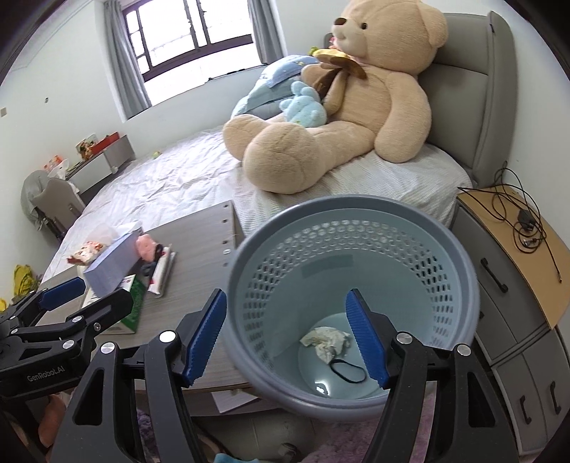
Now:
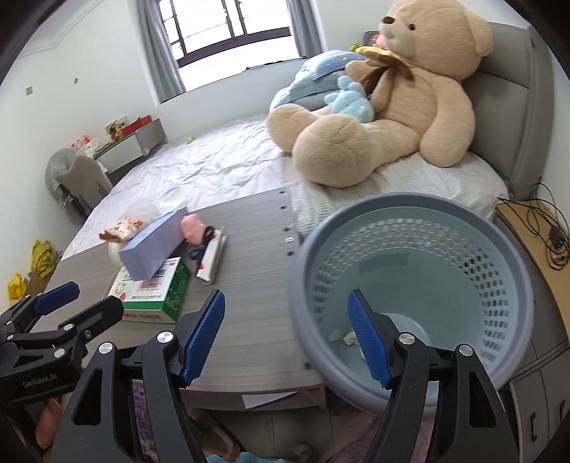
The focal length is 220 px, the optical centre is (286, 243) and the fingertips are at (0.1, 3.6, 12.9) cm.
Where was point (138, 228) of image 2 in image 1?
[99, 250]
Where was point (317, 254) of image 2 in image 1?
[247, 263]
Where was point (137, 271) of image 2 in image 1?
[100, 289]
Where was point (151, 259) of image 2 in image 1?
[109, 279]
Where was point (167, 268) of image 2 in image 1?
[125, 284]
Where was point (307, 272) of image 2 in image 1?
[235, 282]
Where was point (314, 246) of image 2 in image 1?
[242, 256]
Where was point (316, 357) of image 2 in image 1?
[238, 363]
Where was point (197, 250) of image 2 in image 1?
[149, 267]
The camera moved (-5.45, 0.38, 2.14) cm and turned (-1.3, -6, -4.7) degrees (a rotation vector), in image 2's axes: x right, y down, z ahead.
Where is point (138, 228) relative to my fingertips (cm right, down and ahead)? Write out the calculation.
Same point in image 1: (99, 250)
Lens distortion: too large to triangulate
Depth by eye ~ 24.5 cm
Right of the camera ~ -19.8 cm
Down from the camera ~ -2.0 cm
From the fingertips = (right, down, depth) - fingertips = (-19.8, -2.0, 24.5) - (0.1, 3.6, 12.9) = (-19.9, -5.6, 11.6) cm
Between the fingers? no
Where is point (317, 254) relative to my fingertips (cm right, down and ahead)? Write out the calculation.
Same point in image 1: (247, 263)
Lens distortion: small
Without the rotation = (247, 263) rotated by (1.3, 6, 4.7) degrees = (269, 255)
Disparity in x = 269 - 317 = -48 px
Pixels from centre = 269 - 286 = -17 px
Depth = (focal length * move right - pixels from centre * move ahead) / disparity = (220 * (-5.45) - (-17) * 2.14) / (-48) = (-1199 - (-36.38)) / (-48) = -1162.62 / (-48) = 24.2 cm
Right of the camera = (x - centre x) * depth / focal length = (317 - 286) * 24.2 / 220 = 3.4 cm
Down from the camera = (y - centre y) * depth / focal length = (254 - 243) * 24.2 / 220 = 1.2 cm
From the fingertips = (right, down, depth) - fingertips = (3.4, 1.2, 24.2) - (0.1, 3.6, 12.9) = (3.3, -2.4, 11.3) cm
Between the fingers? no
